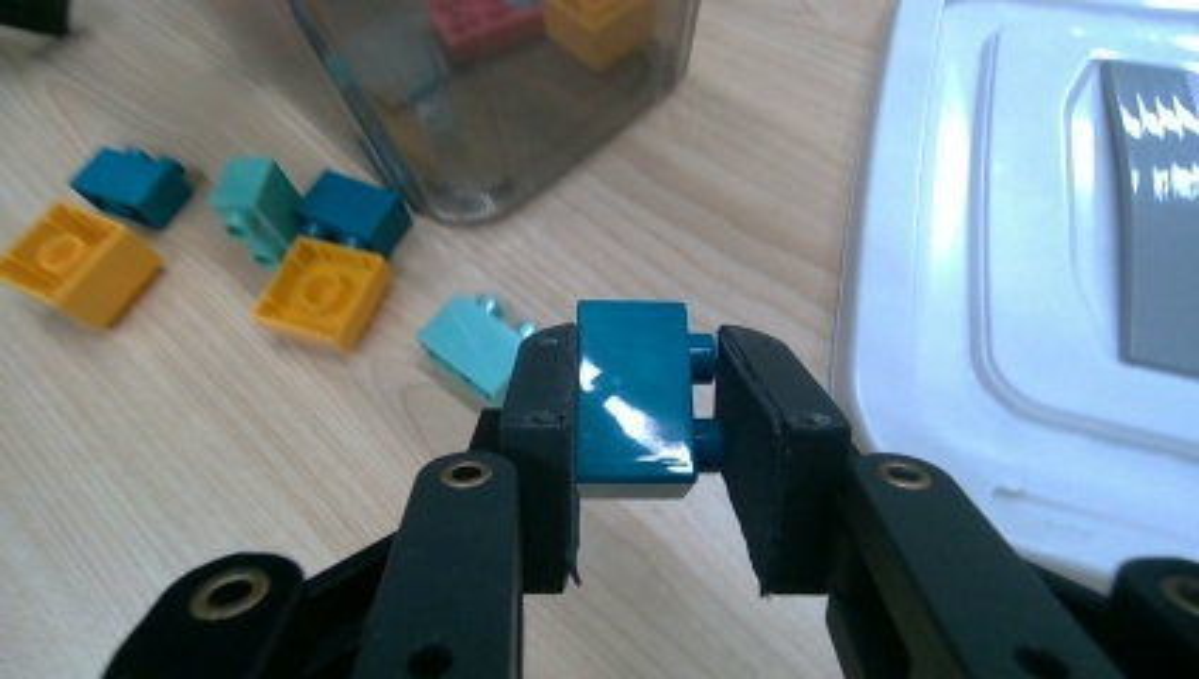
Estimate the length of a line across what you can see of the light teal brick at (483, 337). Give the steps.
Real span ≈ 2.2 cm
Edges: (455, 374), (503, 314)
Span in the image = √((503 − 455)² + (374 − 314)²) = 77 px
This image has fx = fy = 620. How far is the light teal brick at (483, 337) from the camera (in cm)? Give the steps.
Depth = focal length × real span ÷ span in the image = 620 × 2.2 ÷ 77 = 17.7 cm
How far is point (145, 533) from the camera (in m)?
0.172
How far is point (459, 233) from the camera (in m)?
0.214
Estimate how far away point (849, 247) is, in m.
0.196
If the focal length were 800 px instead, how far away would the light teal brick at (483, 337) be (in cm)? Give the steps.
Depth = focal length × real span ÷ span in the image = 800 × 2.2 ÷ 77 = 22.9 cm
